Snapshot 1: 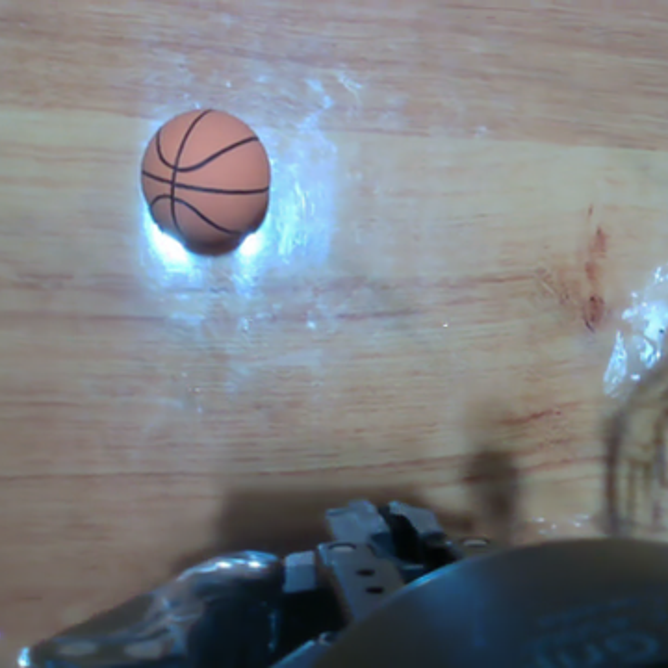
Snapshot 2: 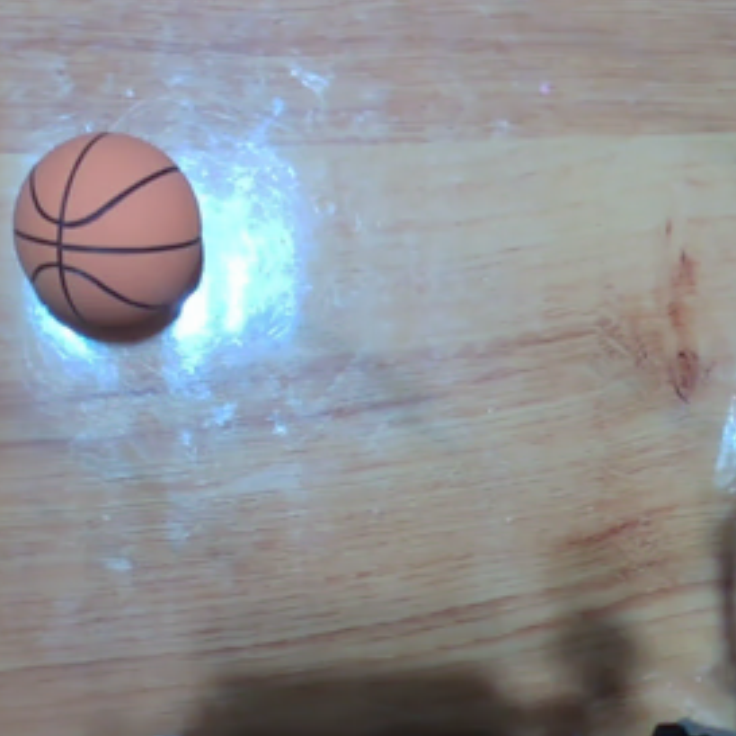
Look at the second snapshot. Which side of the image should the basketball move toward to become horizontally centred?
right
